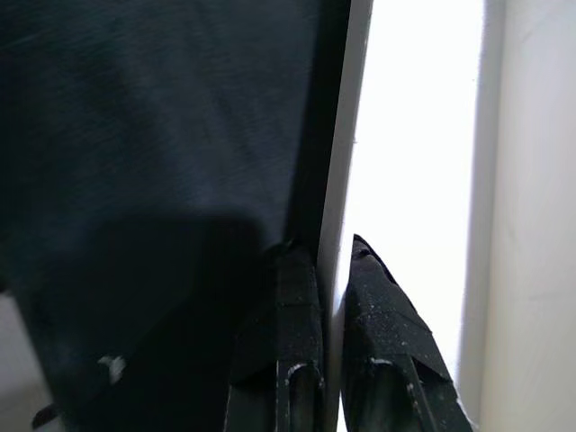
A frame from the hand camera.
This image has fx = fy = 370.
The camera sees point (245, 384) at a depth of 59 millimetres.
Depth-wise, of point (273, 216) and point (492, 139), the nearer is point (273, 216).
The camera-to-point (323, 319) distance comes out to 74 millimetres.
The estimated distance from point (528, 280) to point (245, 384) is 134 millimetres.
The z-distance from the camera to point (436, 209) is 144 millimetres.
